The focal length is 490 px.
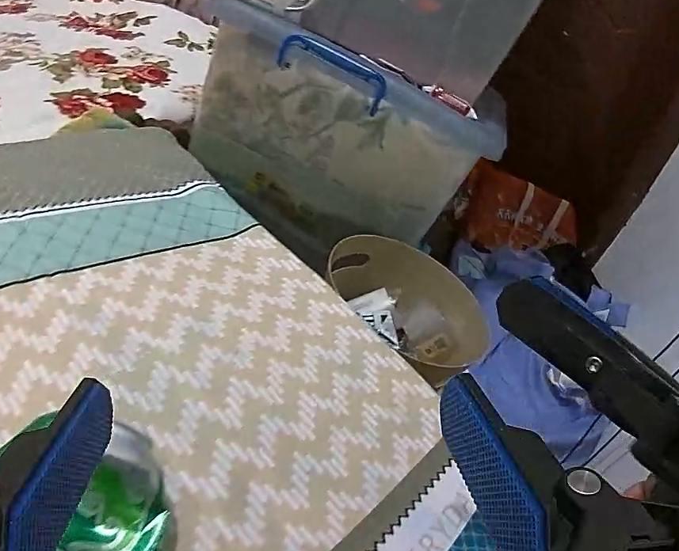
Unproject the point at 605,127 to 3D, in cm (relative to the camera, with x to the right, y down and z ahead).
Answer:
(85.7, -45.2, 132.5)

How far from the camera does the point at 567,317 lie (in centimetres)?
15.2

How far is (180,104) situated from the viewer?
859 millimetres

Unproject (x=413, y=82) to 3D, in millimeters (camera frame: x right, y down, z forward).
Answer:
(110, -273, 651)

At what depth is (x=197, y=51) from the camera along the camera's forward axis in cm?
111.8

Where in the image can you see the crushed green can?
(101, 529)

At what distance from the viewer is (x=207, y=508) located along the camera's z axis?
252 mm

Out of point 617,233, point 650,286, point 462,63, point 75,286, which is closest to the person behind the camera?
point 75,286

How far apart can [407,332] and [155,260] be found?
0.313 meters

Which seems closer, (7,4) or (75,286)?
(75,286)

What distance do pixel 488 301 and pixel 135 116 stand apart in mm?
726

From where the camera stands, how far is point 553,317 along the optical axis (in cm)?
15.4

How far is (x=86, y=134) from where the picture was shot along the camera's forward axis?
517mm

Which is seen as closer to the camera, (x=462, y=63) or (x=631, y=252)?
(x=462, y=63)

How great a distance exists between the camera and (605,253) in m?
1.271

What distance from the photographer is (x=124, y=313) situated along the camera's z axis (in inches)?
13.23

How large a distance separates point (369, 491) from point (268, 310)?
17.7 centimetres

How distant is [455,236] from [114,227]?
106.3 centimetres

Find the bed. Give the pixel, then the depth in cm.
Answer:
(291, 331), 40.8 cm
